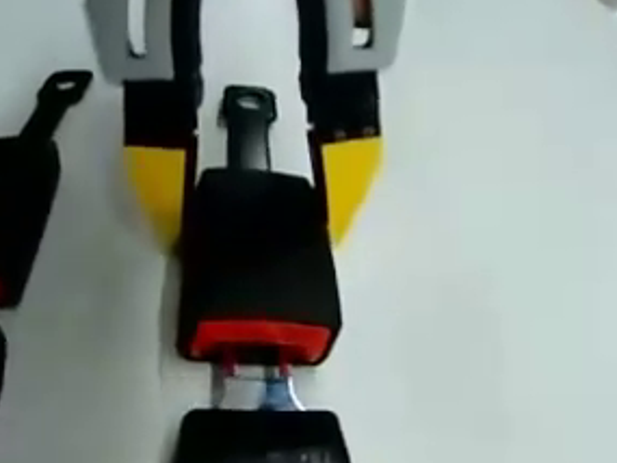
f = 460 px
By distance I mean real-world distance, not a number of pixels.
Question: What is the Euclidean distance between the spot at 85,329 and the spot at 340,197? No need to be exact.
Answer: 10 cm

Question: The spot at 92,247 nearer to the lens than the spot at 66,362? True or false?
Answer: false

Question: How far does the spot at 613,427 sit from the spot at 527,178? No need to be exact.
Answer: 16 cm

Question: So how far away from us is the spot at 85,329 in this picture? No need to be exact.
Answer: 15 cm

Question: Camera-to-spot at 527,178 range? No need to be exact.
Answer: 26 cm

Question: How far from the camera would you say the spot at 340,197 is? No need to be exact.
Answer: 16 cm

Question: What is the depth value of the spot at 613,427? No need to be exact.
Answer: 17 cm

